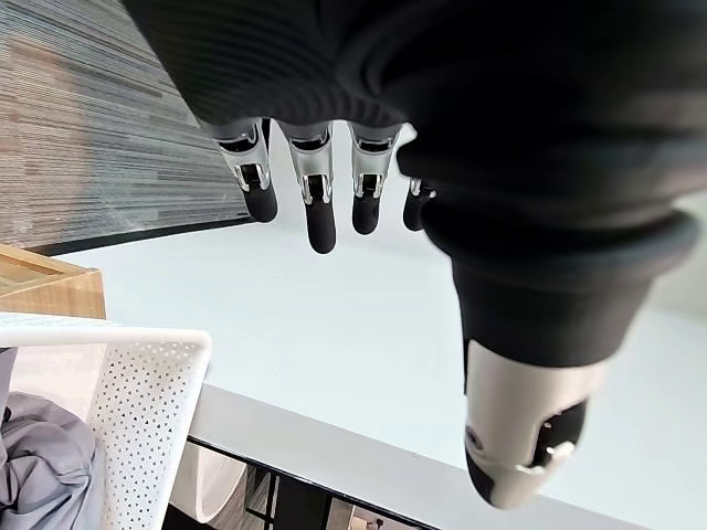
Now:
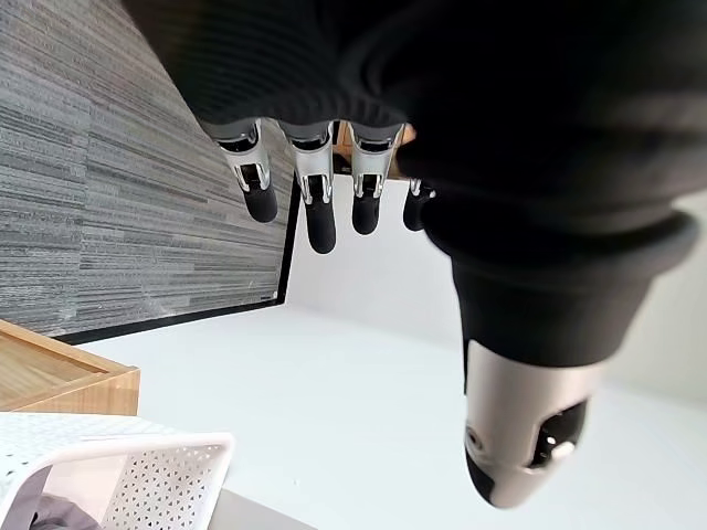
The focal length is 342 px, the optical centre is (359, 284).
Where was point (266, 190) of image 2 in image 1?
on the gripper
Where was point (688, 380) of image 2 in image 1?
[658, 285]
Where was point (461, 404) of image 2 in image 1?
[440, 308]
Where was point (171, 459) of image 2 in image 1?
[149, 359]
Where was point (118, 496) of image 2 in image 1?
[100, 395]
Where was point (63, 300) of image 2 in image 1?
[14, 211]
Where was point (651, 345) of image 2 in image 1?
hidden
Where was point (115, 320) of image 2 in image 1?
[78, 234]
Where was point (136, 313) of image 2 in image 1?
[100, 226]
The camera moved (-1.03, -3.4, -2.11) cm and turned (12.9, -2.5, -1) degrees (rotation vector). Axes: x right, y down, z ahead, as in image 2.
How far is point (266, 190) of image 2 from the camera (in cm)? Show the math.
Match in image 1: it moves with the camera, so can't triangulate
Estimated depth ≈ 16.4 cm
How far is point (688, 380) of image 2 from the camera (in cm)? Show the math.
Match in image 1: (658, 285)
Lens distortion: small
Without the rotation = (658, 285) rotated by (-12.9, 2.5, 1) degrees = (694, 371)
Disparity in y = 371 − 380 = -9 px, too small to triangulate
Estimated depth ≈ 102.1 cm
